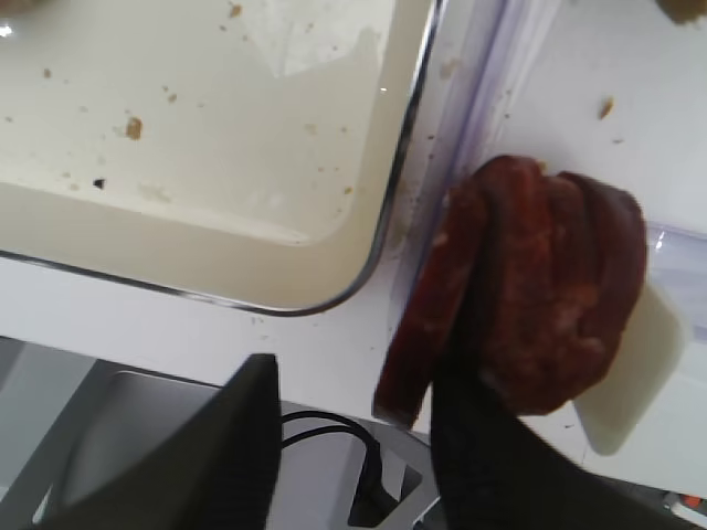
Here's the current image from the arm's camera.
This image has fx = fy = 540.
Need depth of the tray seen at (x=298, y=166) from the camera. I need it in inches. 6.3 inches
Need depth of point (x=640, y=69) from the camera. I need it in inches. 5.5 inches
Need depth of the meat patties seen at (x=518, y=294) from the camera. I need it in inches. 4.2 inches
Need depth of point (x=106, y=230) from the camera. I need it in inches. 6.7 inches
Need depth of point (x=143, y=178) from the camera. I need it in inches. 6.6 inches
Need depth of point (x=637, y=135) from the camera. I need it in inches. 5.8 inches
